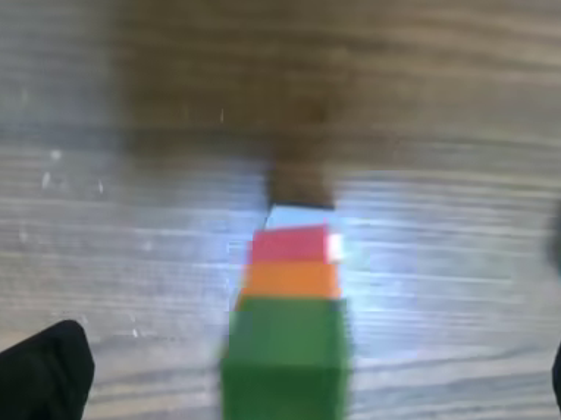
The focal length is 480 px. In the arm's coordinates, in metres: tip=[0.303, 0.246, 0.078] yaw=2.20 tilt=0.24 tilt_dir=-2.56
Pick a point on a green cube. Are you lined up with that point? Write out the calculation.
Green cube: pixel (285, 361)
Where the gripper would land: (322, 352)
Offset right in the image ~ -0.007 m
Offset up in the image ~ 0.004 m
Image right, in the arm's axes = (cos(yaw), sin(yaw)) = (cos(2.20), sin(2.20)) = (-0.589, 0.808)
Image up, in the arm's axes = (-sin(yaw), cos(yaw)) = (-0.808, -0.589)
Move = offset right * image right + offset up * image up = -0.007 * (-0.589, 0.808) + 0.004 * (-0.808, -0.589) = (0.001, -0.008) m
Target = tip + move = (0.303, 0.246) + (0.001, -0.008) = (0.304, 0.238) m
Distance to move = sqrt(0.001**2 + (-0.008)**2) = 0.008 m
Lined up (within 0.02 m)? 0.008 < 0.02, so yes
